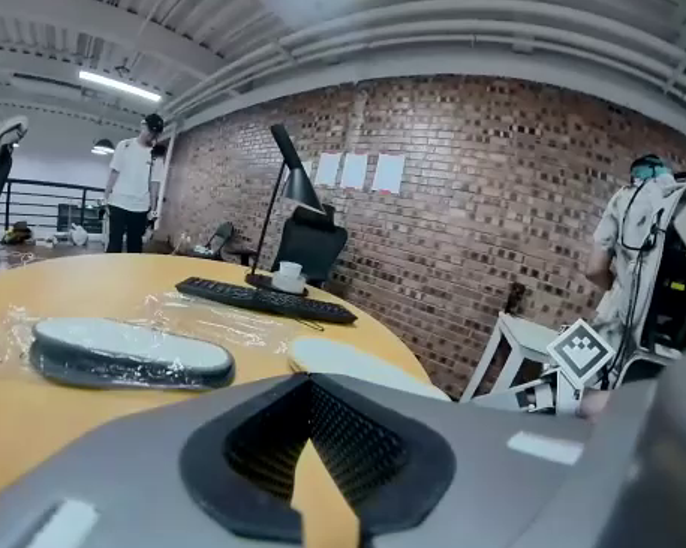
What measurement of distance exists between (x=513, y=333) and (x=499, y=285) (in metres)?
0.49

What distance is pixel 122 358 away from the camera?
170 mm

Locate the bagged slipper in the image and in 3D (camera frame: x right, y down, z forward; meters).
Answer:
(126, 351), at (-0.245, 0.094, 0.183)

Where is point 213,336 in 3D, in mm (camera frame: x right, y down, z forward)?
(-218, 109, 339)

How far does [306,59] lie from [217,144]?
183.9 centimetres

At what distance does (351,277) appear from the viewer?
1851 millimetres

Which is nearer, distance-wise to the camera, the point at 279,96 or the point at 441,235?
the point at 441,235

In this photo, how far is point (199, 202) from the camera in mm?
2911

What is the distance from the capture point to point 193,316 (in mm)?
375

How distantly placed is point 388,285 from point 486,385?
1.02 metres

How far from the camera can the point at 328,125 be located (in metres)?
1.87

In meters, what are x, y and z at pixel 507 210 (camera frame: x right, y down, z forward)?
(1.083, -0.402, 1.325)

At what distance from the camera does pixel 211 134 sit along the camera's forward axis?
276.2 cm

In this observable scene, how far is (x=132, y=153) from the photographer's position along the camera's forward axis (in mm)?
1339

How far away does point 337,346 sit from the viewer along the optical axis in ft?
1.28

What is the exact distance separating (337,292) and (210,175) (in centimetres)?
261.1

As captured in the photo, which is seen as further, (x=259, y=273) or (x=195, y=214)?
(x=195, y=214)

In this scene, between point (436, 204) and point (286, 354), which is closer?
point (286, 354)
